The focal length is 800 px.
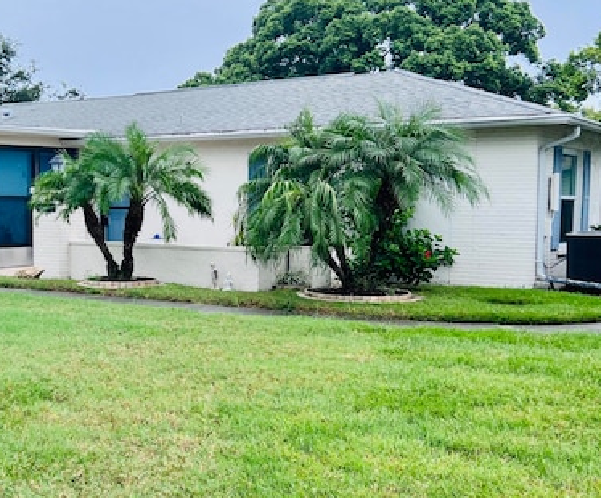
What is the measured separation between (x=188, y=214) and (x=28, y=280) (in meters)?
3.20

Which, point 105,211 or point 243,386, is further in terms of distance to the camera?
point 105,211

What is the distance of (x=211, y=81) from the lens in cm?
3384

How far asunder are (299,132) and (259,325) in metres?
3.81

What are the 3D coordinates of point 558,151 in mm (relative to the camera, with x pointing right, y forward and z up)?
(4129, 13320, 1562)

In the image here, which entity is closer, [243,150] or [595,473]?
[595,473]

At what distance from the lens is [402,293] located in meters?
11.6

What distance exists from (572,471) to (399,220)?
8086mm

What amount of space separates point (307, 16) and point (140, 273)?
20729 millimetres

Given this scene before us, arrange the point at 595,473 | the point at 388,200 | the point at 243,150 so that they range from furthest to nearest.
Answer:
the point at 243,150, the point at 388,200, the point at 595,473

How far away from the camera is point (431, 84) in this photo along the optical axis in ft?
50.4

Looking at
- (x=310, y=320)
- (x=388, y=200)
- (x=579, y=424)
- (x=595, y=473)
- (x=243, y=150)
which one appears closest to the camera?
(x=595, y=473)

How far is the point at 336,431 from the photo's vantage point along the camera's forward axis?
4.84 metres

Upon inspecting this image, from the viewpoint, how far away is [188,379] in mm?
6106

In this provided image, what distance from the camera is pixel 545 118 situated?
1185 centimetres

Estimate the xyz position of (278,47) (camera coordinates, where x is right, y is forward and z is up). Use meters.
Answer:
(-0.87, 31.48, 7.88)

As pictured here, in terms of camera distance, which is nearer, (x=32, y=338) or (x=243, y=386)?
(x=243, y=386)

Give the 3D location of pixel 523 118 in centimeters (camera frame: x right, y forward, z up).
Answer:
(321, 1199, 190)

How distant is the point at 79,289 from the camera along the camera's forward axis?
480 inches

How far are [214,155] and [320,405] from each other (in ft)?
34.0

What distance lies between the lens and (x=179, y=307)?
1054cm

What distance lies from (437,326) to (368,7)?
80.3 ft

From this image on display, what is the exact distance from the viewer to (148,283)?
12829 millimetres
